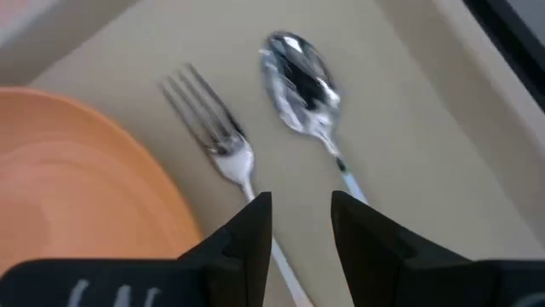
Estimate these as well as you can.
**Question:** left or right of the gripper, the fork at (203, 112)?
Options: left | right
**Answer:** left

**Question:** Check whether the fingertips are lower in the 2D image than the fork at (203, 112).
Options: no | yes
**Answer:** yes

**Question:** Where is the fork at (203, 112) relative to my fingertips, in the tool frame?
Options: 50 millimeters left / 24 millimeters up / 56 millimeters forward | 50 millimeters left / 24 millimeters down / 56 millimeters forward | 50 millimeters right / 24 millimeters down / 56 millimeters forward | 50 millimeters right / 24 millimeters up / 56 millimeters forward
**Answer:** 50 millimeters left / 24 millimeters up / 56 millimeters forward

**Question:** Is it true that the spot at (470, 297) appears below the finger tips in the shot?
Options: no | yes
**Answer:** yes

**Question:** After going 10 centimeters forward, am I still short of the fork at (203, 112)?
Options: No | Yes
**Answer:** No

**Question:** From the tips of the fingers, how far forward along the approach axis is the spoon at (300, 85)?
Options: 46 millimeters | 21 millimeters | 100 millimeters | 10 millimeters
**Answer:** 46 millimeters

